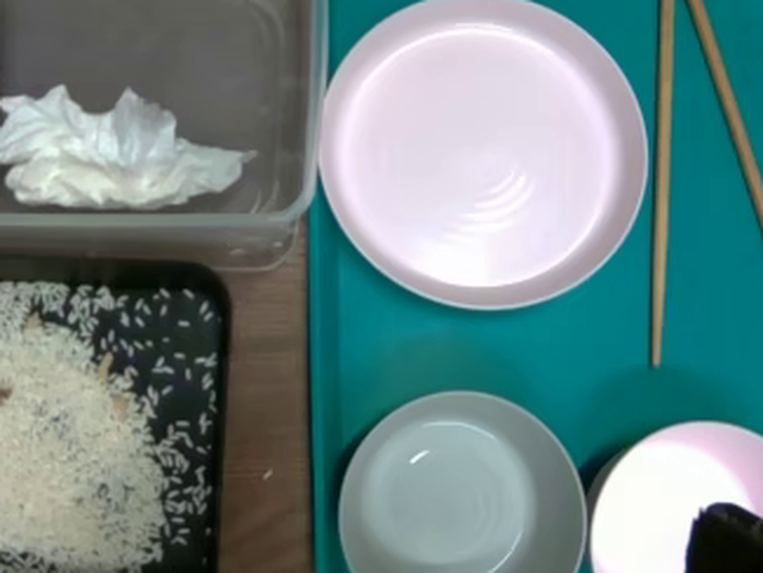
Would a 620 mm advance of the TCP along its approach vector fall short of the teal tray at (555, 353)?
Answer: No.
Would a 100 mm advance of the TCP along its approach vector fall short of the bowl at (461, 496)?
Answer: Yes.
Would a 170 mm advance of the TCP along its approach vector fall short of the white plate at (482, 146)?
Answer: Yes.
Would a 500 mm advance of the TCP along its approach vector fall short of the white tissue?
Answer: No.
